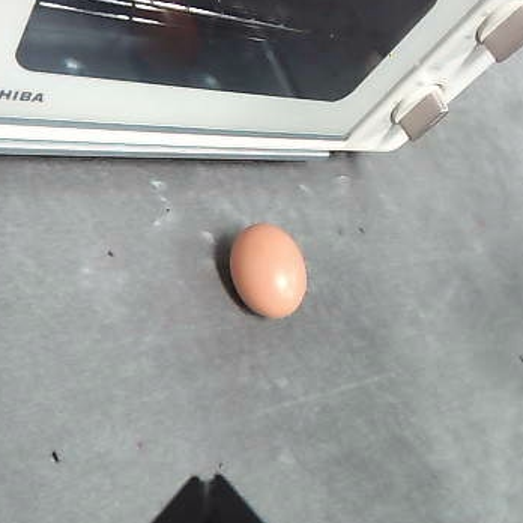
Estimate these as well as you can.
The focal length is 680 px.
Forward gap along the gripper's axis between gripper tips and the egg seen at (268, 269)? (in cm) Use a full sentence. Ignoring sideways offset, the egg seen at (268, 269) is ahead of the fingertips along the gripper's axis by 27.7 centimeters.
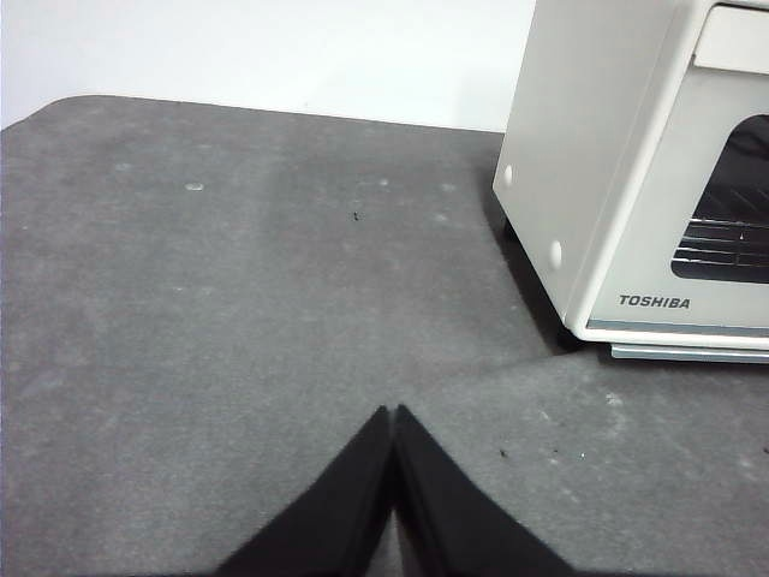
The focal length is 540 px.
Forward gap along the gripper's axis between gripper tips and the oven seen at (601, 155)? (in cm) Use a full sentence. Ignoring sideways offset, the oven seen at (601, 155) is ahead of the fingertips along the gripper's axis by 18.1 centimeters.
